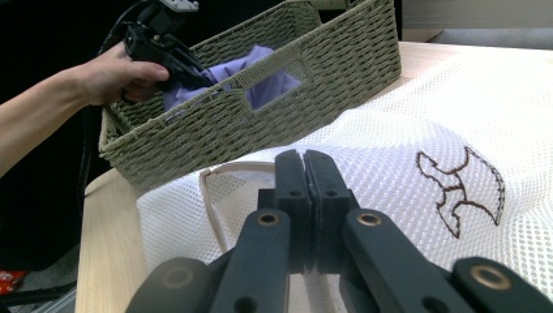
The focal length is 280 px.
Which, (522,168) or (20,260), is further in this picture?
(20,260)

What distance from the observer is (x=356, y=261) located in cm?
6.6

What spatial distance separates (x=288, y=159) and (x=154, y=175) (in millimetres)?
225

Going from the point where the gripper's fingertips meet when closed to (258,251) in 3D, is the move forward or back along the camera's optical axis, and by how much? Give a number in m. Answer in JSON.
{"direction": "back", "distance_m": 0.052}

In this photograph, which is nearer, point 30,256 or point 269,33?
point 269,33

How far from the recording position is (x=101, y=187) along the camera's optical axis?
0.479 metres

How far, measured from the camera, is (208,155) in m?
0.316

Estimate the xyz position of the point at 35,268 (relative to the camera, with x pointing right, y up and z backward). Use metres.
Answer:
(-0.939, -0.438, -1.102)

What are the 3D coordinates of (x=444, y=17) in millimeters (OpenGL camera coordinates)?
(857, 707, -1435)

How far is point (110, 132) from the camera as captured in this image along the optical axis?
330mm

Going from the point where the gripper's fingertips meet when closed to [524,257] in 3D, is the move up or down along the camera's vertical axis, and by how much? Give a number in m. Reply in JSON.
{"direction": "down", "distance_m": 0.060}

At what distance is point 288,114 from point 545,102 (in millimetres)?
256

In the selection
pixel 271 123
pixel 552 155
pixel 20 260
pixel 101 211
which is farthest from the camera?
pixel 20 260

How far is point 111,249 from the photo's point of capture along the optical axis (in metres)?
0.341

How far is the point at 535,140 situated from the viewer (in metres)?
0.248

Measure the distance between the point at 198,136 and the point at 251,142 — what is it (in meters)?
0.061

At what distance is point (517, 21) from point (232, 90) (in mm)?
1490

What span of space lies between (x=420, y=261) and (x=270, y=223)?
0.111 ft

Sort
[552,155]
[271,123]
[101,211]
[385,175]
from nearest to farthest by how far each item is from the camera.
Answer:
[385,175] < [552,155] < [271,123] < [101,211]

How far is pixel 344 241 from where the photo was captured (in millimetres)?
74

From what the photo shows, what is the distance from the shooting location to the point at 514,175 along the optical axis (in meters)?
0.230

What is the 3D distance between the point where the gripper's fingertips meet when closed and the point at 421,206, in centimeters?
9.5

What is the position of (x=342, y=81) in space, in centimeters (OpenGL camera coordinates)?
(8.4, 9.5, -36.1)

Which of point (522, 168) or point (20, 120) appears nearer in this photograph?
point (522, 168)

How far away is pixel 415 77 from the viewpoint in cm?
39.8

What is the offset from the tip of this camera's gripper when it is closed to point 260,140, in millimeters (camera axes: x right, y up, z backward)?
(-28, 25, -226)

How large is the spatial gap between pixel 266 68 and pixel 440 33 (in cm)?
156.8
